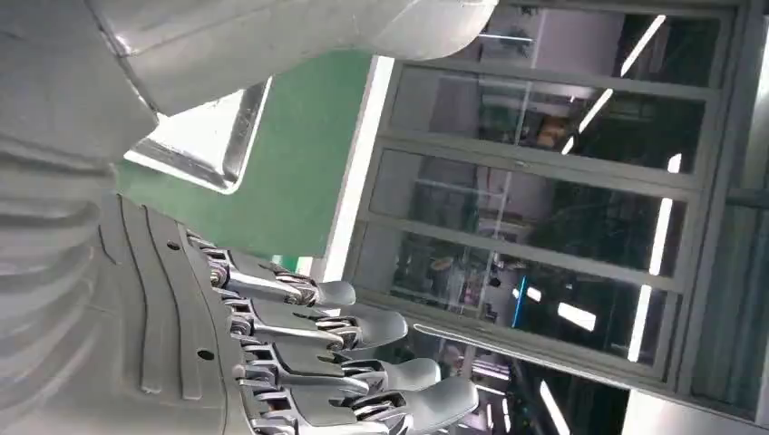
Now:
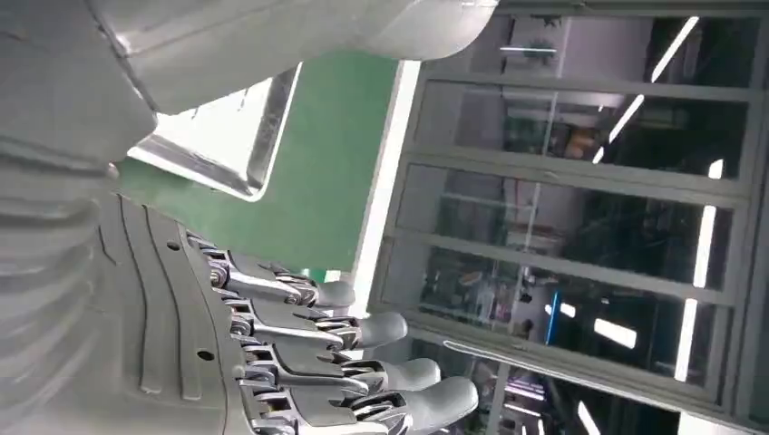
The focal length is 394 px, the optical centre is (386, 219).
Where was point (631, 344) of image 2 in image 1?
[591, 327]
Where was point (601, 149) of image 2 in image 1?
[571, 138]
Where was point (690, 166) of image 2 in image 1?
[651, 159]
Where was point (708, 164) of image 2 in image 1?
[668, 158]
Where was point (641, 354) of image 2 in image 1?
[599, 337]
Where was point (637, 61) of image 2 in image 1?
[608, 54]
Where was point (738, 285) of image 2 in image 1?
[687, 273]
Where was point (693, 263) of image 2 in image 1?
[650, 251]
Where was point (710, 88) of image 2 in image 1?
[673, 85]
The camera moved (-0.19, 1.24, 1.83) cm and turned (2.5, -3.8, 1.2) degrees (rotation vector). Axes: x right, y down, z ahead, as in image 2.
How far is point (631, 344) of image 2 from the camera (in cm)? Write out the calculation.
In image 1: (591, 327)
Lens distortion: small
Without the rotation = (591, 327) rotated by (-2.5, 3.8, -1.2) degrees = (631, 345)
Shift in y = 345 - 344 = 1 px, too small to triangulate
Depth by eye ≈ 260.9 cm
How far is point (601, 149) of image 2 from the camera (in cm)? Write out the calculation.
In image 1: (571, 138)
Lens distortion: small
Without the rotation = (571, 138) rotated by (-2.5, 3.8, -1.2) degrees = (601, 149)
Shift in x = 601 - 601 = 0 px, too small to triangulate
Depth by eye ≈ 281.6 cm
